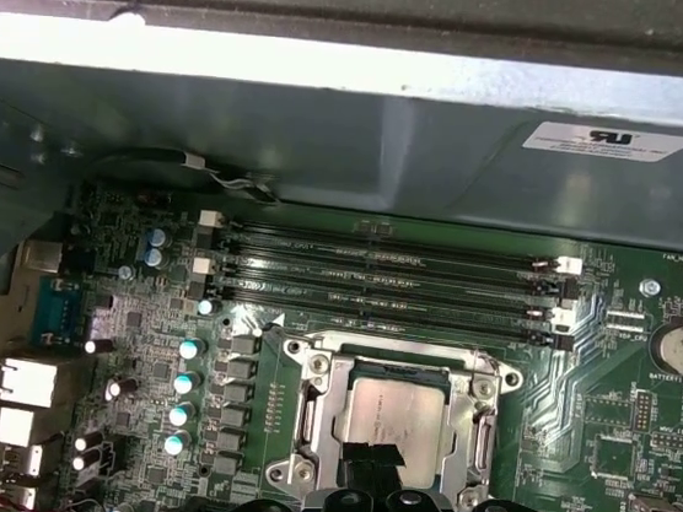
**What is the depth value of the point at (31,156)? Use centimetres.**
15.9 centimeters.

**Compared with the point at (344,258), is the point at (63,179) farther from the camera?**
No.

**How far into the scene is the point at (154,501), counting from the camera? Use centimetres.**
21.2 centimeters.

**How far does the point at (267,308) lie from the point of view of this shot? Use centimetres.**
21.5 centimeters.

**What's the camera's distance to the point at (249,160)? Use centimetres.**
17.4 centimeters.

